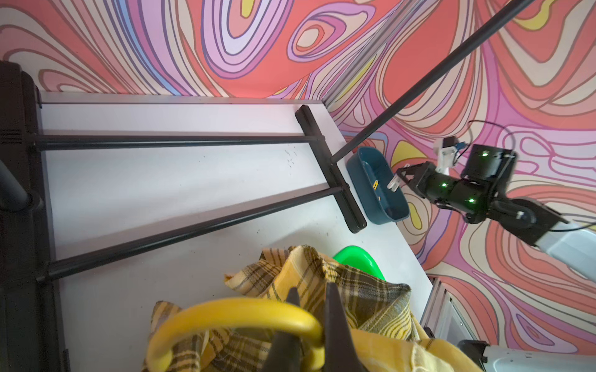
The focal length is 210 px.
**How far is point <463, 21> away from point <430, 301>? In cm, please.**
About 74.1 centimetres

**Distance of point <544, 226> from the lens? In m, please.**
About 0.330 metres

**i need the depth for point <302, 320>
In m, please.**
About 0.069 metres

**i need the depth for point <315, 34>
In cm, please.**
About 53.7 centimetres

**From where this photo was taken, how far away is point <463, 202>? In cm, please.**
About 41.7 centimetres

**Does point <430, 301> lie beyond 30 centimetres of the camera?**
Yes

